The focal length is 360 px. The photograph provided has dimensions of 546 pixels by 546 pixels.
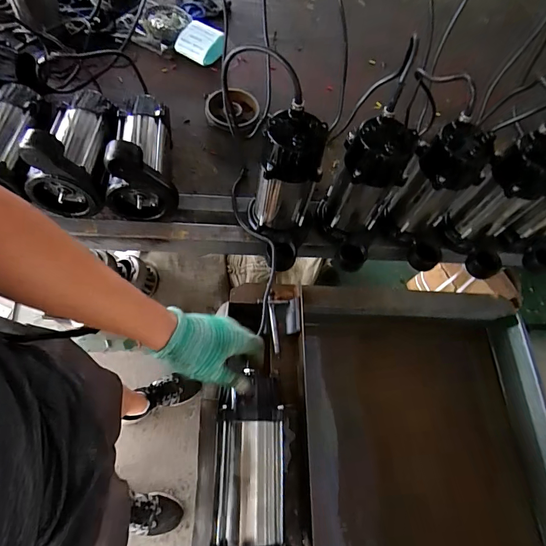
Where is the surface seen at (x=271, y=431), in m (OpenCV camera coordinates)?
(-0.002, 0.204, 0.468)

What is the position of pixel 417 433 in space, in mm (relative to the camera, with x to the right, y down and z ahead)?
(290, 321, 730)

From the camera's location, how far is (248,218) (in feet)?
2.32

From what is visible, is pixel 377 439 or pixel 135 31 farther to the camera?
pixel 135 31

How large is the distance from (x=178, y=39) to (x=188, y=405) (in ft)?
3.56

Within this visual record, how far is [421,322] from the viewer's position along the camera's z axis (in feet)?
2.47

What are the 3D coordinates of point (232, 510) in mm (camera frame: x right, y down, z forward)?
(-47, 278, 427)

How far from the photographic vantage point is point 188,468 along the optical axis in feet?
3.86

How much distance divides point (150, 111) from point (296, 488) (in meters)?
0.68

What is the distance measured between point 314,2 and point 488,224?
0.84 metres

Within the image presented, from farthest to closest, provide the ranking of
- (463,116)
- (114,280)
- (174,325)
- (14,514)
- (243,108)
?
(243,108) > (463,116) > (174,325) > (114,280) > (14,514)

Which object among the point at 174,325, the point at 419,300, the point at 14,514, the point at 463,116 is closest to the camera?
the point at 14,514

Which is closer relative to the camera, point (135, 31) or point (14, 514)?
point (14, 514)

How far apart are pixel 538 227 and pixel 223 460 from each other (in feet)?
2.31

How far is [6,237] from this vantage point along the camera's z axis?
314 mm

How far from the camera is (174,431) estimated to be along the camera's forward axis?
4.015ft

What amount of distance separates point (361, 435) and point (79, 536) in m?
0.52

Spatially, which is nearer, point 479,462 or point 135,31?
point 479,462

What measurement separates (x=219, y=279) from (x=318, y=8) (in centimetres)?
93.4

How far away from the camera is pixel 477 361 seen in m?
0.72

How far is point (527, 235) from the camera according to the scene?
721 millimetres

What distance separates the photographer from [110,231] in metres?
0.66

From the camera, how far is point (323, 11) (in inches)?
40.94
